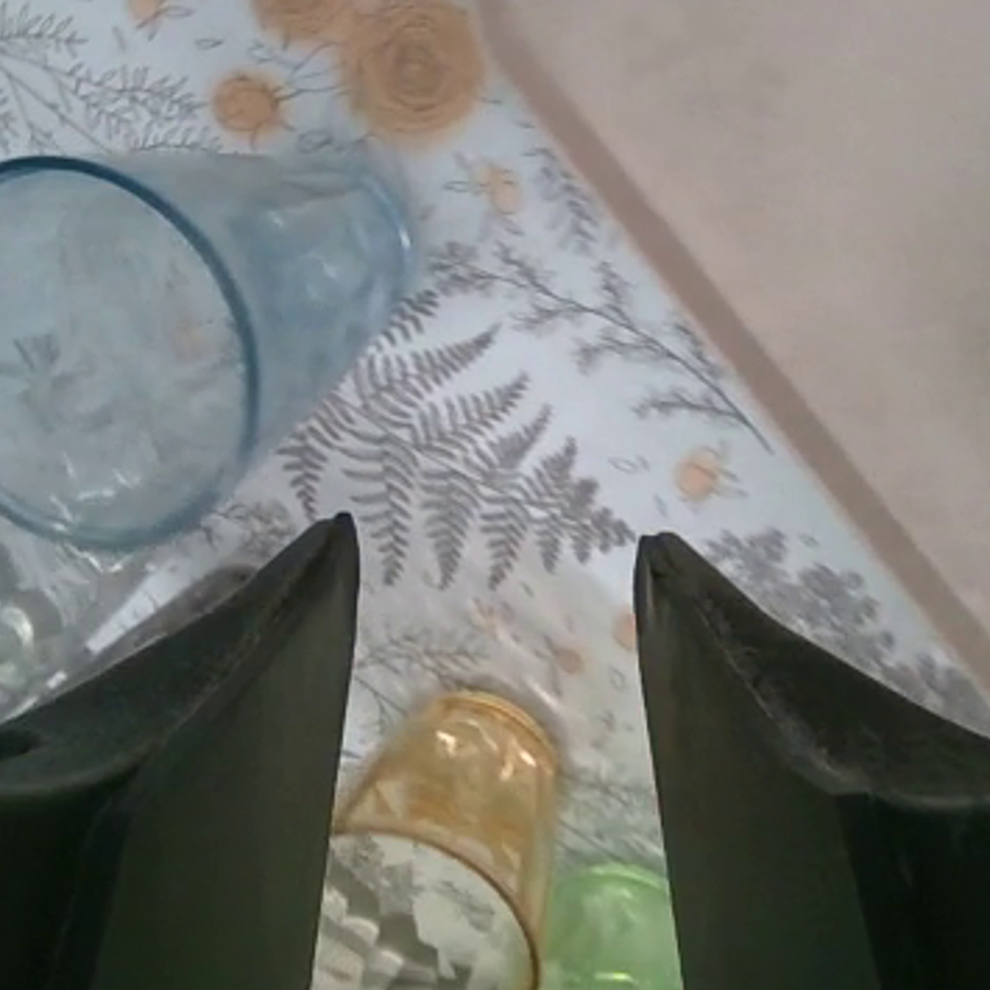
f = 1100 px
[request] If only the gripper can be moved, which way, left or right, should it go in the camera image to line up with the pale blue tumbler?
[reply] left
[request] A vertical line starts at the photo's centre and slides sideways. To reach a side edge without ever crossing the pale pink tray at (969, 62), which way should it slide, right or left?
[reply] left
[request] If this image were displayed normally, would the pale blue tumbler show up on the left or right half?
[reply] left
[request] Is more or less of the pale pink tray at (969, 62) found on the photo's right half than on its left half?
[reply] more
